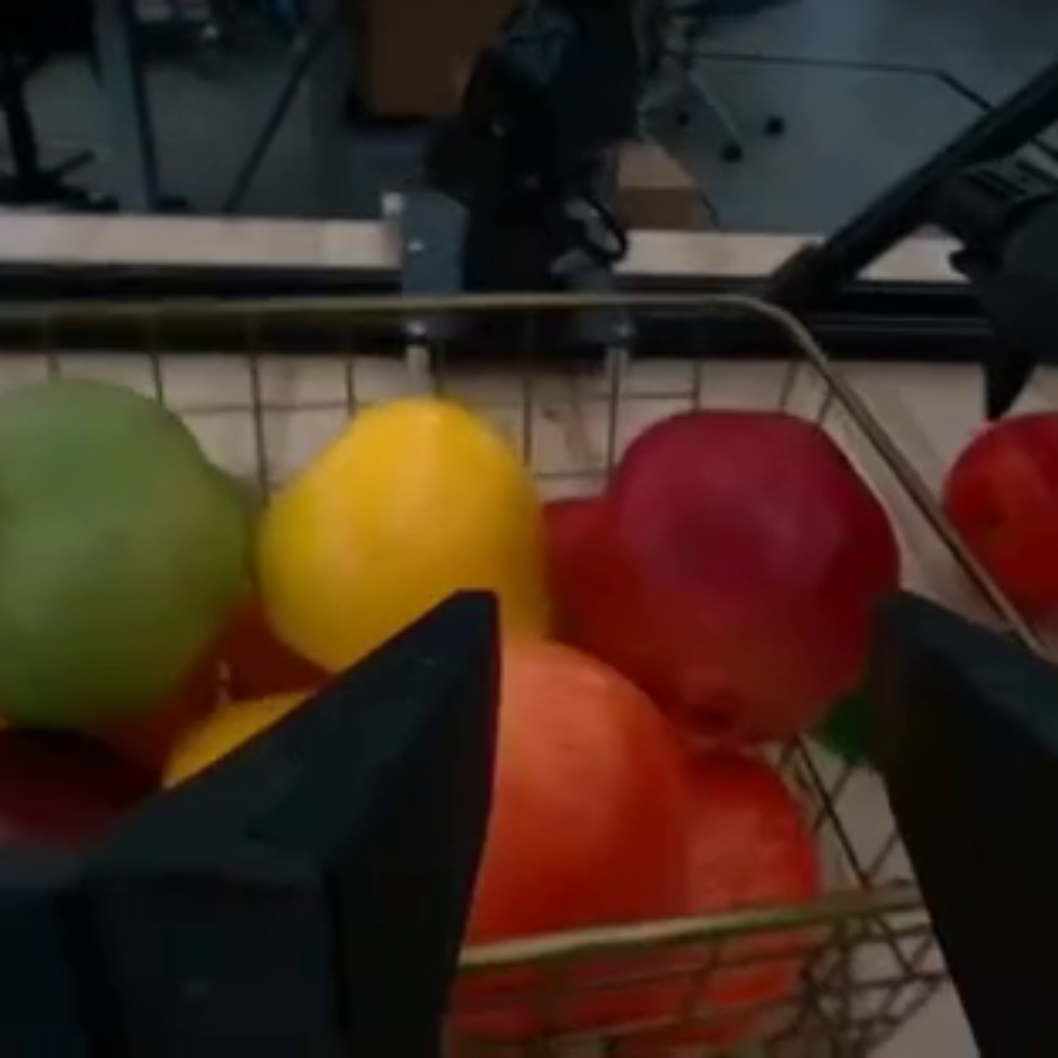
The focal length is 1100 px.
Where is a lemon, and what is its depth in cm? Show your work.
Pixel: (403, 522)
Opposite edges: (257, 555), (540, 505)
Apparent span = √((540 − 257)² + (555 − 505)²) = 287 px
True span ≈ 7.2 cm
Distance = focal length × true span / apparent span = 1100 × 7.2 / 287 = 27.6 cm
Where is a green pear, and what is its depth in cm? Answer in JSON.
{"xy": [79, 518], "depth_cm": 24.1}
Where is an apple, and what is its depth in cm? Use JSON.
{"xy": [21, 789], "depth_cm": 24.3}
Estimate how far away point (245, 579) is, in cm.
27.1
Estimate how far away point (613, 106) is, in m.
0.533
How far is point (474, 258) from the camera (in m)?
0.591
